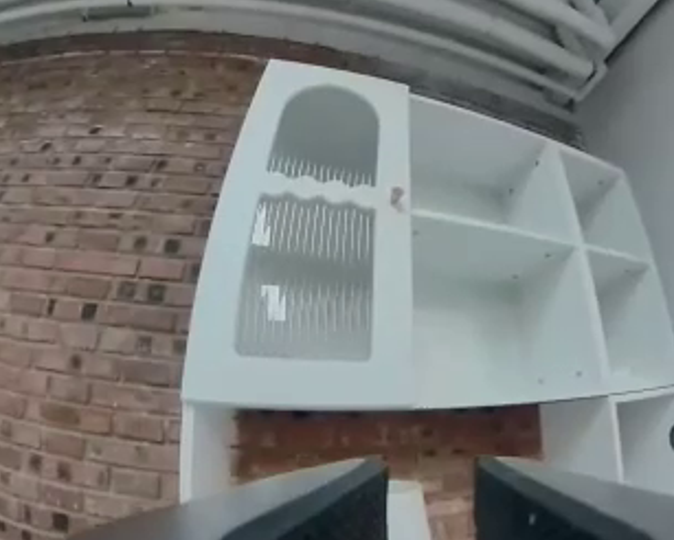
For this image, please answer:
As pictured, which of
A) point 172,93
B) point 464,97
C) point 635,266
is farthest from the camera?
point 464,97

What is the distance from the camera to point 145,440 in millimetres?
659

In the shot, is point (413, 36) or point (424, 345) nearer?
point (424, 345)

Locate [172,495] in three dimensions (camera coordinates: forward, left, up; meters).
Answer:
(0.617, 0.374, -0.457)

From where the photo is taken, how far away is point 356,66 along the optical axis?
4.144 feet

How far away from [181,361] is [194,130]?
687 millimetres

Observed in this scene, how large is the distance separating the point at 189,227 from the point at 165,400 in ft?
1.39

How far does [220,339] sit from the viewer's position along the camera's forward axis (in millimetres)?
438

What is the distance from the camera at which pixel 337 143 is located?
0.60 metres

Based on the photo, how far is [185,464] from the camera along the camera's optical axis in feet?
1.26

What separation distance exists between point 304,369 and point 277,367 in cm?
3.4

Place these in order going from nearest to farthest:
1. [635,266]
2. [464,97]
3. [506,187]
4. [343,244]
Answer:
1. [343,244]
2. [635,266]
3. [506,187]
4. [464,97]

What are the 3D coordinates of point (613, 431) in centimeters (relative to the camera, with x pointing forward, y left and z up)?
(43.5, -50.3, -30.7)

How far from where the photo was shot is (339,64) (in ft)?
4.12

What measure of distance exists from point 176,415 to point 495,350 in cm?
75.2

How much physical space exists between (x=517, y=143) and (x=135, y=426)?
3.735 ft

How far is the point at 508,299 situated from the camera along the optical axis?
79.7 centimetres

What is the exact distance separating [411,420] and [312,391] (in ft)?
1.34

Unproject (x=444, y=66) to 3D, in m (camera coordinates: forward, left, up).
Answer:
(1.319, -0.432, 0.924)

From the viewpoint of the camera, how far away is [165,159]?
0.95 meters

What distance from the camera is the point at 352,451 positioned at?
682mm

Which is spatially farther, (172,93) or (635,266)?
(172,93)
